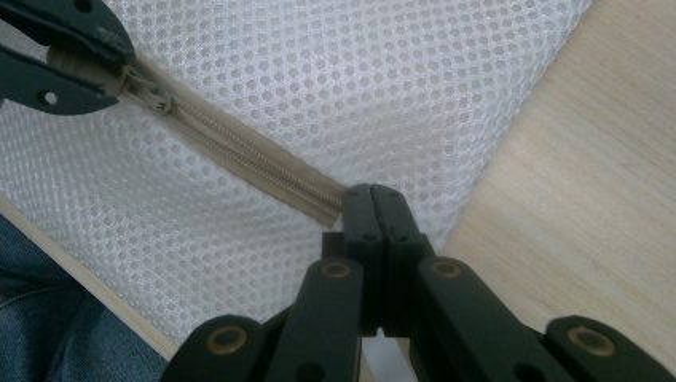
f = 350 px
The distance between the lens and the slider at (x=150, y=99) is 11.1 cm.
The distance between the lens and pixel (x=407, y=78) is 11.0 cm.
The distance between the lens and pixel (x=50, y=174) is 12.1 cm.
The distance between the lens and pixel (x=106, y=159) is 11.7 cm.
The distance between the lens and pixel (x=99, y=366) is 18.3 cm.
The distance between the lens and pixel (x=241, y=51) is 11.6 cm.
